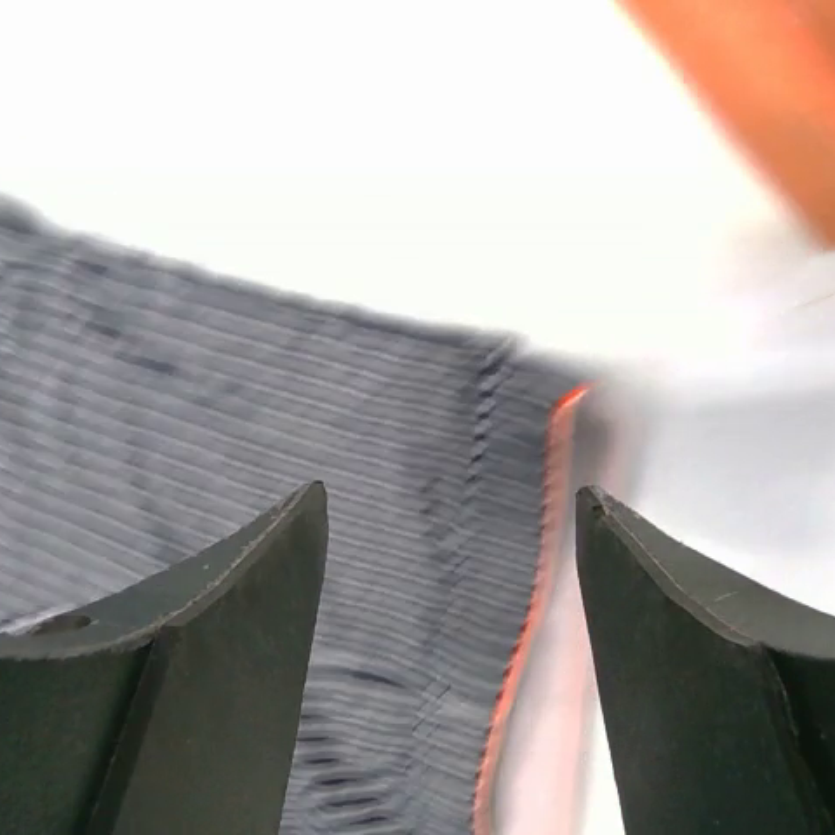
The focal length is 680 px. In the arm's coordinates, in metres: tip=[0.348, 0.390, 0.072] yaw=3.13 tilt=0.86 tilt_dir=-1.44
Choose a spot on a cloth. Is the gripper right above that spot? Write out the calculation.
Cloth: pixel (105, 404)
Spot straight below the gripper: (480, 472)
Offset right in the image ~ -0.125 m
Offset up in the image ~ 0.021 m
Image right, in the arm's axes = (cos(yaw), sin(yaw)) = (cos(3.13), sin(3.13)) = (-1.000, 0.012)
Image up, in the arm's axes = (-sin(yaw), cos(yaw)) = (-0.012, -1.000)
Move = offset right * image right + offset up * image up = -0.125 * (-1.000, 0.012) + 0.021 * (-0.012, -1.000) = (0.125, -0.023) m
Goal = tip + move = (0.348, 0.390) + (0.125, -0.023) = (0.473, 0.367) m
Length of the move = sqrt(0.125**2 + (-0.023)**2) = 0.127 m
Lined up (within 0.02 m)? 0.127 >= 0.02, so no
